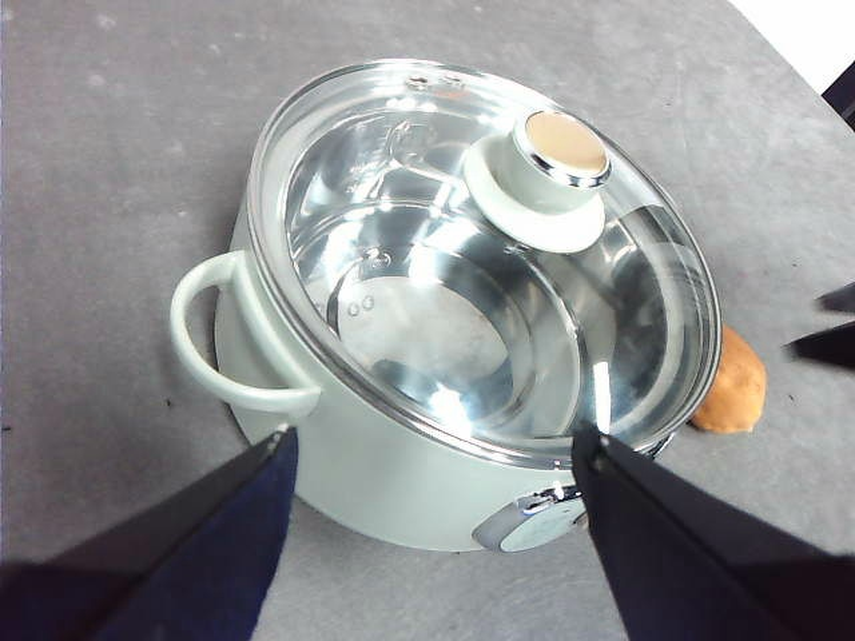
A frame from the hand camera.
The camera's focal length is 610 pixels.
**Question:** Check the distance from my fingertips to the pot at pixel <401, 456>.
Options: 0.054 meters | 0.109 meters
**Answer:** 0.109 meters

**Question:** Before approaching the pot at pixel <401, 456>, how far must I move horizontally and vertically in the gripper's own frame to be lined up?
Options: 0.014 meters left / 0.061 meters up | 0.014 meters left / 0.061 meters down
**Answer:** 0.014 meters left / 0.061 meters down

